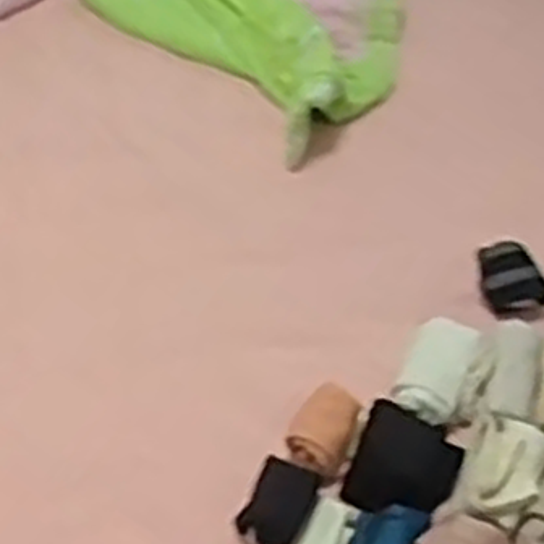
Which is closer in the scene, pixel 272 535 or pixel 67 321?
pixel 272 535

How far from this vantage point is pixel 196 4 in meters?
1.442

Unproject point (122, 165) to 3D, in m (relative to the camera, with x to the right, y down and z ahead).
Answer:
(-0.160, -0.113, 1.248)

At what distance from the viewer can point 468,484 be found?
3.159 ft

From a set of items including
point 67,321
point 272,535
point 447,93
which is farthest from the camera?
point 447,93

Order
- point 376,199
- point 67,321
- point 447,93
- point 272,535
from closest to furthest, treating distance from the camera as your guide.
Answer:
point 272,535 → point 67,321 → point 376,199 → point 447,93

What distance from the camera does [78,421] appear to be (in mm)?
1050

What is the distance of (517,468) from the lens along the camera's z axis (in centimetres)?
95.0

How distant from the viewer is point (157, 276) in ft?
3.751

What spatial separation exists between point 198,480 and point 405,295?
0.929 ft

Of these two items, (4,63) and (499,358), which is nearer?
(499,358)

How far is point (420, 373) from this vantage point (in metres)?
1.032

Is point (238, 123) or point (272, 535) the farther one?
point (238, 123)

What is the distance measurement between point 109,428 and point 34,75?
0.503 metres

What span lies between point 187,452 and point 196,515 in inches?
2.51

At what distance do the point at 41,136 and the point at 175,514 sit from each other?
0.487 metres

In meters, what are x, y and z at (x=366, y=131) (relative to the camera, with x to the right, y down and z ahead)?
(0.109, -0.161, 1.338)

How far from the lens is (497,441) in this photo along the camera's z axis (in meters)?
0.987

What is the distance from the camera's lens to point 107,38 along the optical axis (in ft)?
4.693

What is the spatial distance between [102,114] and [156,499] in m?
0.492

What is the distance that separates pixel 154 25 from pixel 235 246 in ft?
1.299

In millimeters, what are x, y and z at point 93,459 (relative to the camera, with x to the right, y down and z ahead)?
(-156, 163, 1031)

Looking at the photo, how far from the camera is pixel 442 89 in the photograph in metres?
1.402
